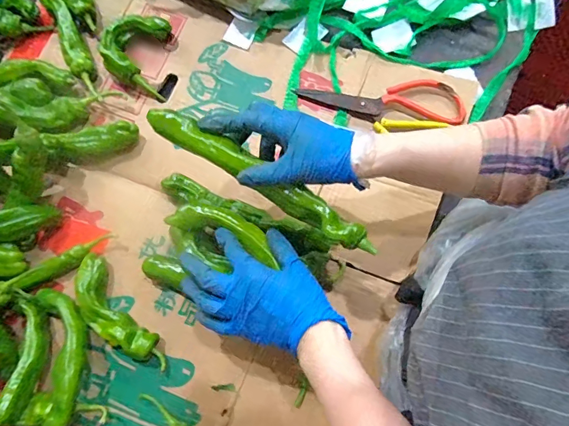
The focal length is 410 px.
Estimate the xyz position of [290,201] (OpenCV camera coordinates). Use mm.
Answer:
(6, -11, 405)

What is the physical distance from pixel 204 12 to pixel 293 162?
14.55 inches

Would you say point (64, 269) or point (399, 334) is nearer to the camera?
point (399, 334)

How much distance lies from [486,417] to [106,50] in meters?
0.59

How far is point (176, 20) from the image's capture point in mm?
622

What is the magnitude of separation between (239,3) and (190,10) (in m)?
0.09

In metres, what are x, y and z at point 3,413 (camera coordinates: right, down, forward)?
(-0.297, 0.212, 0.436)

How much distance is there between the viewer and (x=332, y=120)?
55.9cm

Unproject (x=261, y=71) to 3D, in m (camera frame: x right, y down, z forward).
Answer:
(-0.034, -0.204, 0.594)

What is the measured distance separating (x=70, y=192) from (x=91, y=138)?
0.271 feet

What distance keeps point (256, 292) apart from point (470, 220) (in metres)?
0.26

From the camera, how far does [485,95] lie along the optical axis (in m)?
0.56

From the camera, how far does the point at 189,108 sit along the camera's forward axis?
0.59 meters

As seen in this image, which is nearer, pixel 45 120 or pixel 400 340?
pixel 400 340

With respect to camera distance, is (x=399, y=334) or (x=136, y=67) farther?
(x=136, y=67)

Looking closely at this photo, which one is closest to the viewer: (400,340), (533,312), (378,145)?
(533,312)

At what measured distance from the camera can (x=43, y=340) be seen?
49.6 centimetres

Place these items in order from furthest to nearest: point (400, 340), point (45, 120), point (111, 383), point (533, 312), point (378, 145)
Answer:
point (45, 120) → point (111, 383) → point (400, 340) → point (378, 145) → point (533, 312)

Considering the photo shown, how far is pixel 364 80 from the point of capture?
56.6 centimetres

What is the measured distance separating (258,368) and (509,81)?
0.50m

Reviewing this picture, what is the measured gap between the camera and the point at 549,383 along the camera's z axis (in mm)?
228

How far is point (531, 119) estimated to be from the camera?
391 mm

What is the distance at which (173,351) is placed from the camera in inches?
19.67
